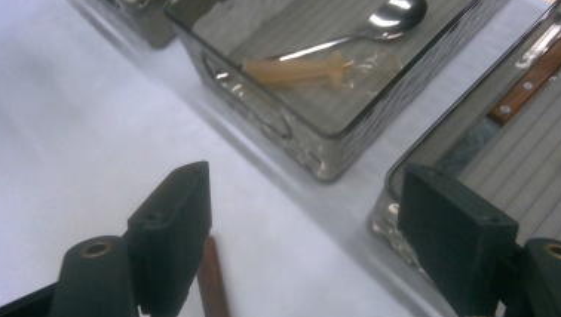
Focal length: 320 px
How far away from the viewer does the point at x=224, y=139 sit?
25.6 centimetres
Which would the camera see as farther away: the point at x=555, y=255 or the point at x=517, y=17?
The point at x=517, y=17
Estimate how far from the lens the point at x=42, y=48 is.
31.8 centimetres
